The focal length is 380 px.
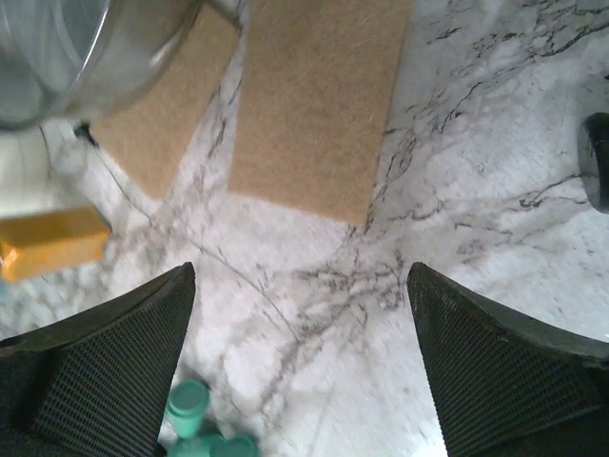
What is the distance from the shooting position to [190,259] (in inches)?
12.03

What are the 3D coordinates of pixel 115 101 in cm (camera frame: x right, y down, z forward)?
(-12.7, -8.6, 24.7)

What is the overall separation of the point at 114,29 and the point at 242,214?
0.439ft

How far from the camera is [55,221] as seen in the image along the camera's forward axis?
319 millimetres

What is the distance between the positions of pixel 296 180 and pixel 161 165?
0.389 feet

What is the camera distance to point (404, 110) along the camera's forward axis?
205 mm

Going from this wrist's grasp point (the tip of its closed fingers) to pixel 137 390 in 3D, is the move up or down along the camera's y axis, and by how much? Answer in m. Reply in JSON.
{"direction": "down", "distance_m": 0.025}

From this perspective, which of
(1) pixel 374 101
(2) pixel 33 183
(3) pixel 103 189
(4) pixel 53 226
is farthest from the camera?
(2) pixel 33 183

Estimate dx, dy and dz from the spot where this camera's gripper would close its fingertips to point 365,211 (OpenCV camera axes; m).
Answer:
(0.041, -0.029, 0.077)

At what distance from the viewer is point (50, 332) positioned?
3.26 inches

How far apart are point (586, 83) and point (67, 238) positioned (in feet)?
1.202

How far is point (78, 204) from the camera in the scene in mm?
368

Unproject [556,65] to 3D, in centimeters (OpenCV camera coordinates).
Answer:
(11.4, -7.6, 16.9)

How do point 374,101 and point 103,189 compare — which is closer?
point 374,101

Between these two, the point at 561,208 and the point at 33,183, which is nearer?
the point at 561,208

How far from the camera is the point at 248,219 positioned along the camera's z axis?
270mm

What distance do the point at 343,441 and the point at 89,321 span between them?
232 millimetres

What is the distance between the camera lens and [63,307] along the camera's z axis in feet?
1.373

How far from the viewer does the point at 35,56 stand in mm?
229

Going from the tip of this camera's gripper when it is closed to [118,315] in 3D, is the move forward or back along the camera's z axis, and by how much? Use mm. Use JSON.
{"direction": "back", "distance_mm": 56}

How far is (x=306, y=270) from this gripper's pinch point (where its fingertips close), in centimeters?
10.6

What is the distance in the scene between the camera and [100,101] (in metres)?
0.236

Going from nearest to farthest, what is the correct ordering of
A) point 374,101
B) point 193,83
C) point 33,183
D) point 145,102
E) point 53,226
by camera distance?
point 374,101 < point 193,83 < point 145,102 < point 53,226 < point 33,183

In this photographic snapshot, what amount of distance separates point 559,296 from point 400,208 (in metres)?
0.091

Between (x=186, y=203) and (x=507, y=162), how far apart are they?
0.225 meters

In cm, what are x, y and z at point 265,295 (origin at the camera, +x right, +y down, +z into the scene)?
(-3.1, 4.8, 27.5)

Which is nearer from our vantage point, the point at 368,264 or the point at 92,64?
the point at 92,64
